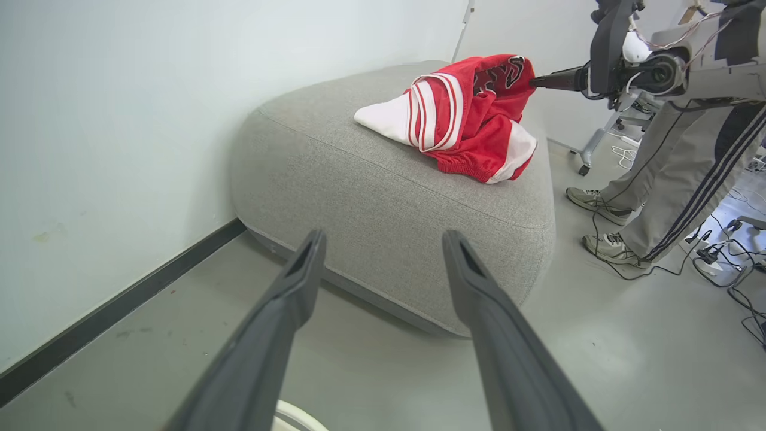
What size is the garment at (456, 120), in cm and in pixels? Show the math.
True size ~ 23.0 cm
Endpoints: (363, 125), (521, 118)
Apparent size = sqrt((521 - 363)**2 + (125 - 118)**2) = 158 px
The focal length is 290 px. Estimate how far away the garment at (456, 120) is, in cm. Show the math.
Distance from the camera = focal length * true size / apparent size = 290 * 23.0 / 158 = 42.2 cm
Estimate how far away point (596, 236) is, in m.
1.026
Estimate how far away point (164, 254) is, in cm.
50.5
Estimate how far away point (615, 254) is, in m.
0.974
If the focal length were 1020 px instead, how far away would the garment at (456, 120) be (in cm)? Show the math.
Distance from the camera = focal length * true size / apparent size = 1020 * 23.0 / 158 = 148.5 cm
